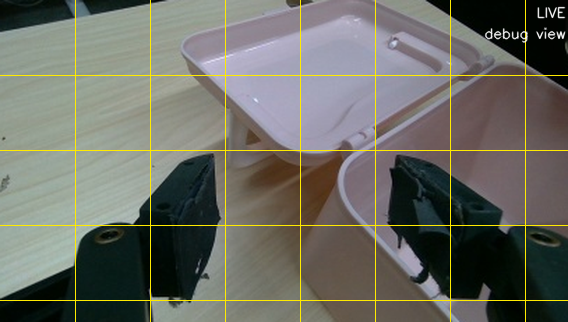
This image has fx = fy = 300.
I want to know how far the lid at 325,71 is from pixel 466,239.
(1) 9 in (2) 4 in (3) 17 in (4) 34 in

1

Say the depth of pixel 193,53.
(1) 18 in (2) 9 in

2

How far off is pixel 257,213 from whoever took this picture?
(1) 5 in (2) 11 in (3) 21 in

2

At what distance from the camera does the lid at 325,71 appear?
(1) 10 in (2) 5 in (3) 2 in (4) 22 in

1

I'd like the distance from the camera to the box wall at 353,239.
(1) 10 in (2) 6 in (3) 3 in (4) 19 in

2

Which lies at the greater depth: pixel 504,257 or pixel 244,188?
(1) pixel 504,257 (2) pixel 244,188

2

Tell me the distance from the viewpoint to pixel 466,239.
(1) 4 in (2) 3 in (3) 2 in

2

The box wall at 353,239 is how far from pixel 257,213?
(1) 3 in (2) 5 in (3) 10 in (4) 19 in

2

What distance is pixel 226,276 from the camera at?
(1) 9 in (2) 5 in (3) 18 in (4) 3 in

1

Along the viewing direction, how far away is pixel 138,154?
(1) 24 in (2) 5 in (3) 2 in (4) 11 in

4

